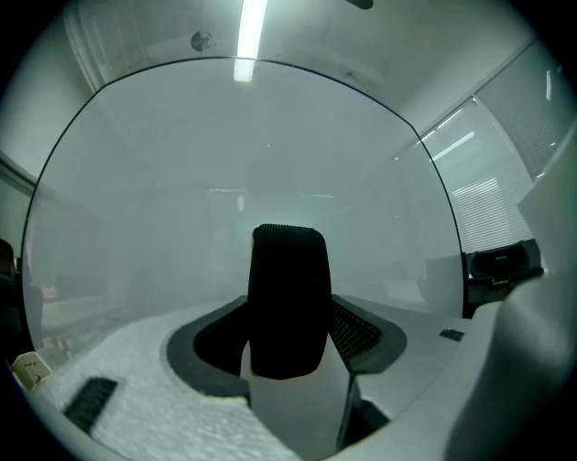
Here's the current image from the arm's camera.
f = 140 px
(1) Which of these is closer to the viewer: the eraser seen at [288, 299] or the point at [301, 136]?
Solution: eraser seen at [288, 299]
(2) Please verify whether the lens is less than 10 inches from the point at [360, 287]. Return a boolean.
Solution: True
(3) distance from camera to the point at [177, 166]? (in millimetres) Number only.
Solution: 106
